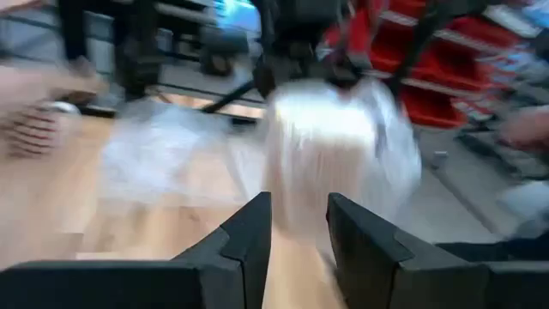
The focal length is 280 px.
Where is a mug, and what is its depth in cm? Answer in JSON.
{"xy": [43, 125], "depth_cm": 44.8}
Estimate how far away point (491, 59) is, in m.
2.11
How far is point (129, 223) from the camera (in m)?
0.40
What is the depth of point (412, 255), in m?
0.06
